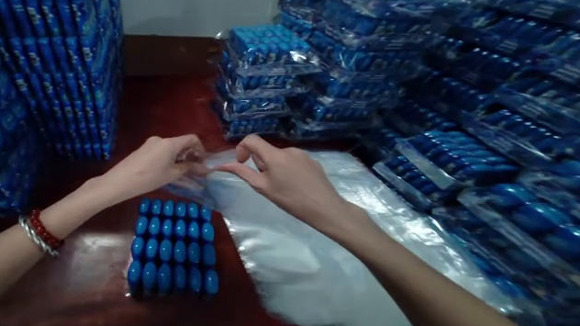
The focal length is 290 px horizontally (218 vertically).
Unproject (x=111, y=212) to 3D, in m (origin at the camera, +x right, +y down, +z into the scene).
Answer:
(-0.345, 0.150, 0.544)

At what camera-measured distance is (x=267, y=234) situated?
1.767 ft

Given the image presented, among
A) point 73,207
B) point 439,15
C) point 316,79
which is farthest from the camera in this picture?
point 316,79

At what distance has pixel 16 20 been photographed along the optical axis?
23.7 cm

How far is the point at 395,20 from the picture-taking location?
53.7 cm

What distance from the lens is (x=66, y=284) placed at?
374 millimetres

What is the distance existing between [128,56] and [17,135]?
67.2cm

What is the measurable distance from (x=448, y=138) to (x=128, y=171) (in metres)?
0.597

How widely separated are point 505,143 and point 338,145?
26.8 centimetres

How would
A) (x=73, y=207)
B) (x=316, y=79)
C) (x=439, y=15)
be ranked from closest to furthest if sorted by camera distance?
(x=73, y=207) < (x=439, y=15) < (x=316, y=79)

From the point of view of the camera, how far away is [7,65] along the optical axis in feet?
0.908

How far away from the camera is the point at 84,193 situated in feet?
0.767

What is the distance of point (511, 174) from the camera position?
638mm

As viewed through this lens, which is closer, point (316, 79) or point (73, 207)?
point (73, 207)

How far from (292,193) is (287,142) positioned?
48.9 cm

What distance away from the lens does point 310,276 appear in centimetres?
52.5

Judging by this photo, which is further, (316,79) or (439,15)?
(316,79)

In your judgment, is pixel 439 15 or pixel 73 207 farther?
pixel 439 15

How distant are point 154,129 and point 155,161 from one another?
491 mm

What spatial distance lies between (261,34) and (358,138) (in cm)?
39.8

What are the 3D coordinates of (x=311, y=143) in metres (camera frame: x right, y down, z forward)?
(0.050, -0.064, 0.809)

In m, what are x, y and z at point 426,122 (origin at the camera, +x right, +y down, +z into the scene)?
(0.256, -0.117, 0.752)

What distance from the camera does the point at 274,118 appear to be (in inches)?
28.13
